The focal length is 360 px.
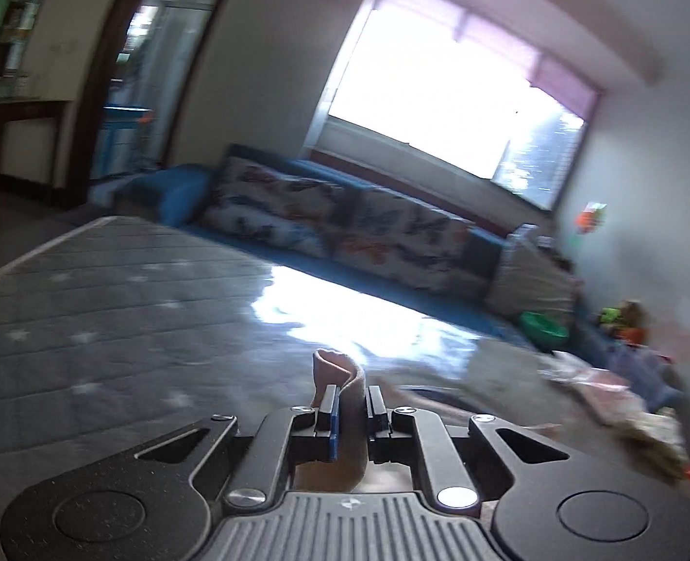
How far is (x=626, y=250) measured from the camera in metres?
1.87

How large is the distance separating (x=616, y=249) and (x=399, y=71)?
6.785 ft

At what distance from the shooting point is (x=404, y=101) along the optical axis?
2.54 meters

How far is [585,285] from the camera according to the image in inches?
86.23

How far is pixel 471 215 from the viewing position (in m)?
2.40

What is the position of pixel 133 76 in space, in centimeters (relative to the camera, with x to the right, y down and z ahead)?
(-226.3, -224.4, 293.5)

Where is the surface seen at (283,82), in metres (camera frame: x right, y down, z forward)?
(-0.349, -1.123, 1.801)

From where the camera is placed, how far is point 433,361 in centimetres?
51.7

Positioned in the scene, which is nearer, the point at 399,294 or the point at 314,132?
the point at 399,294

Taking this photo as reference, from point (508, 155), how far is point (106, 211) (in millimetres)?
3158

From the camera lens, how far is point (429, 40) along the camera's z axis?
2.35m

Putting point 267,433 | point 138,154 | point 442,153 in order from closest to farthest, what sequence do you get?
1. point 267,433
2. point 442,153
3. point 138,154

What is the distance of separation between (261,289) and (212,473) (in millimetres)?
474

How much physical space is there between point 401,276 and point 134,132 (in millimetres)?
2908

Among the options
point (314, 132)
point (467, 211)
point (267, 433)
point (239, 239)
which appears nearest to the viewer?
point (267, 433)

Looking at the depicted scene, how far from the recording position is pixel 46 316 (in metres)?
0.29

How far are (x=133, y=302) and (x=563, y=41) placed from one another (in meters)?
3.25

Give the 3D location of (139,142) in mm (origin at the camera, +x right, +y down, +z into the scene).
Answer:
(-2052, -1413, 3004)

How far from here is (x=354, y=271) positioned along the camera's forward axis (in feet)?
5.73

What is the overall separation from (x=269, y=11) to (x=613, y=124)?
269.4 centimetres

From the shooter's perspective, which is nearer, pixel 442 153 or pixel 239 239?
pixel 239 239

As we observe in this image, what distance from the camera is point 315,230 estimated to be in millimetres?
1825

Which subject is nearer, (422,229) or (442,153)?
(422,229)
